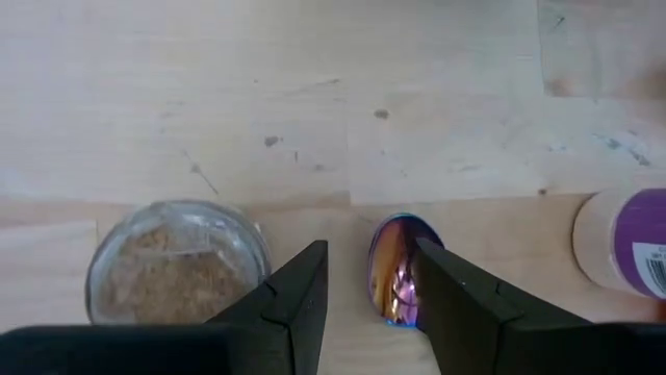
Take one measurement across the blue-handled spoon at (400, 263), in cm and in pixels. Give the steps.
Actual size ≈ 3.7 cm
Opposite edges: (381, 316), (417, 217)
Size in pixels = √((417 − 381)² + (316 − 217)²) = 105 px
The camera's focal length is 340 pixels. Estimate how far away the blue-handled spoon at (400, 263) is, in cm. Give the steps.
Distance from the camera = focal length × actual size / size in pixels = 340 × 3.7 / 105 = 12.0 cm
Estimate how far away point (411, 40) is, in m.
0.142
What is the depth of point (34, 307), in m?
0.108
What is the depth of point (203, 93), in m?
0.123
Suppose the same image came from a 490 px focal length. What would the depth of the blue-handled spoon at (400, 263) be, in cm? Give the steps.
Distance from the camera = focal length × actual size / size in pixels = 490 × 3.7 / 105 = 17.3 cm
